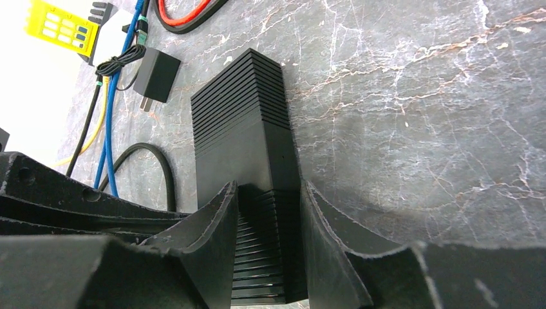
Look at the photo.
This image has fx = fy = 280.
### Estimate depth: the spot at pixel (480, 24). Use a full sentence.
Seen from the camera, the spot at pixel (480, 24) lies at a depth of 11.2 centimetres.

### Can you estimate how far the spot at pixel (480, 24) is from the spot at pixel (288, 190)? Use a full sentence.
Between the spot at pixel (288, 190) and the spot at pixel (480, 24), the distance is 10.9 centimetres.

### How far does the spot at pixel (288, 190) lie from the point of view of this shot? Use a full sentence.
The z-distance from the camera to the spot at pixel (288, 190) is 14.1 centimetres.

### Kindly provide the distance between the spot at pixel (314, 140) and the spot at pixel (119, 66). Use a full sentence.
distance from the spot at pixel (314, 140) to the spot at pixel (119, 66) is roughly 33.7 centimetres

